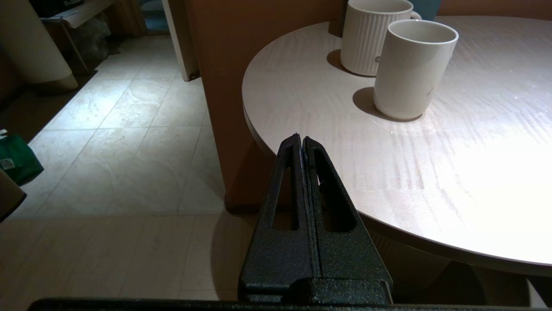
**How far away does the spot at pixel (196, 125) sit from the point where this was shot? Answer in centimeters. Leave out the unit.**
153.9

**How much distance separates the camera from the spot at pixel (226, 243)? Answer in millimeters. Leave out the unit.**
1043

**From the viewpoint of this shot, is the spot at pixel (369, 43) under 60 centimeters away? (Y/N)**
Y

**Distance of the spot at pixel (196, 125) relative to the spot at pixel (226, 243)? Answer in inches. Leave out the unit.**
29.4

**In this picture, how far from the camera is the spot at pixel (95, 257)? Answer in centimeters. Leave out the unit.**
100.3

